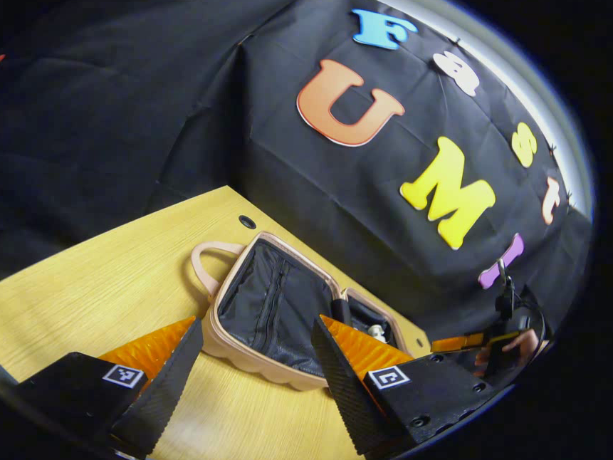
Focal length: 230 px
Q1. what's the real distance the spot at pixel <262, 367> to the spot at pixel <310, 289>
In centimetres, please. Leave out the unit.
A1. 22.3

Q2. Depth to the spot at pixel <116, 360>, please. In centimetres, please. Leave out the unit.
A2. 5.9

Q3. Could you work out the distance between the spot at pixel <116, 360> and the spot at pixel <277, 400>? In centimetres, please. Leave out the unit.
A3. 23.4

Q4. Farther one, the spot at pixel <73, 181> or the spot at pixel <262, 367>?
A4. spot at pixel <73, 181>

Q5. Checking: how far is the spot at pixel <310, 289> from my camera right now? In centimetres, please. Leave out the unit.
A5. 41.3

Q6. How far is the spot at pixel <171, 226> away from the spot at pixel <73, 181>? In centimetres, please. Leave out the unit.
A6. 43.6

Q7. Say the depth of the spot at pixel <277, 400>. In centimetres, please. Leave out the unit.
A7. 20.7

